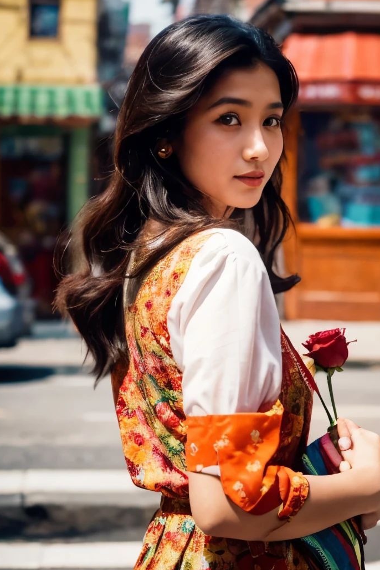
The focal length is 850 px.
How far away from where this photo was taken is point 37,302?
14908mm

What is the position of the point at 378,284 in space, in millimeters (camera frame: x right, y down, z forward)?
(2966, -13, 13297)

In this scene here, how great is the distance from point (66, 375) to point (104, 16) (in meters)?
16.4

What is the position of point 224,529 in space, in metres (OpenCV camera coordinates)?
(0.05, 0.34, 1.19)

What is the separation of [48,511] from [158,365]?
11.4ft

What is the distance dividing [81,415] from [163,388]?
6.09 m

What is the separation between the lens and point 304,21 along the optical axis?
13171 mm

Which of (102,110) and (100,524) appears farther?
(102,110)

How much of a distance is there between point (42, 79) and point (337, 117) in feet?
18.6

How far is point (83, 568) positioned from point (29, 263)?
1144 centimetres

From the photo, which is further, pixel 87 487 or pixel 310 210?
pixel 310 210

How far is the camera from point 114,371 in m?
1.59

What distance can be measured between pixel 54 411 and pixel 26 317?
2284 millimetres

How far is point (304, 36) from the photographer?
43.4 ft

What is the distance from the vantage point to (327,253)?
1328 cm

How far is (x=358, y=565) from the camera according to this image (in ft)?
4.63

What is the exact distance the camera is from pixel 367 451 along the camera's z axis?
1324 mm

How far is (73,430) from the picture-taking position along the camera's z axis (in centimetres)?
662

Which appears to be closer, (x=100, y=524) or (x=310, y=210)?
(x=100, y=524)

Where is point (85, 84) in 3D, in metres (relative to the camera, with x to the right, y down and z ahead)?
(-1.92, -3.69, 15.70)

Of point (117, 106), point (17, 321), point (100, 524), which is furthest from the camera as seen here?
point (17, 321)

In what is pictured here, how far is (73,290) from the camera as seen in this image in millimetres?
1621

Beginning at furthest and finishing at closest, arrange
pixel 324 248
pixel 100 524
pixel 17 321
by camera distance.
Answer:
pixel 324 248
pixel 17 321
pixel 100 524
